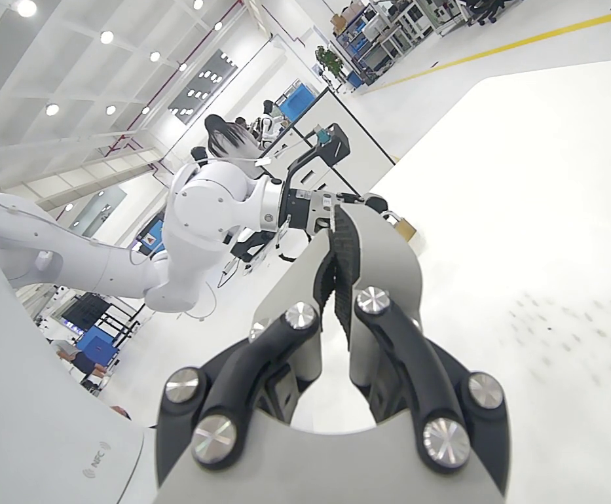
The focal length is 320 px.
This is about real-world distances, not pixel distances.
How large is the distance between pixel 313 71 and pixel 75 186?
15.242 feet

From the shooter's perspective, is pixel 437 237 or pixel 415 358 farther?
pixel 437 237

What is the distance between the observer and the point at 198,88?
5656 millimetres

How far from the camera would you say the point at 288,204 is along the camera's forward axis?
418mm

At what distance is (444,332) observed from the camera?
1.010 ft

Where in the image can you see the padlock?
[404,227]

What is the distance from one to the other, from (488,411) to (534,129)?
469 millimetres

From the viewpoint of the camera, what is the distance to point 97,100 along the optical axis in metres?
4.715

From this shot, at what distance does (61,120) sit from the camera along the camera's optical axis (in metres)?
4.415

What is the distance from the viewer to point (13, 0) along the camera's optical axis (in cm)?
250.7

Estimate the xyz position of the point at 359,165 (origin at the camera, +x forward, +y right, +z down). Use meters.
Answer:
(2.352, 0.418, -0.665)

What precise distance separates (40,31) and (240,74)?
10.587ft

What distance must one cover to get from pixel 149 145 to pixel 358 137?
16.451ft

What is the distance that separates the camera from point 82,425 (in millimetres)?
346

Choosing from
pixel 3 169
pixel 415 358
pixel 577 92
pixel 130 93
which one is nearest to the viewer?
pixel 415 358

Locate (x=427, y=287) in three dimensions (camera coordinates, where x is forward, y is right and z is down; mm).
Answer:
(368, 145, 41)

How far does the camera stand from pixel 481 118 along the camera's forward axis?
526 millimetres

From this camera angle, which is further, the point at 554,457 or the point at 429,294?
the point at 429,294
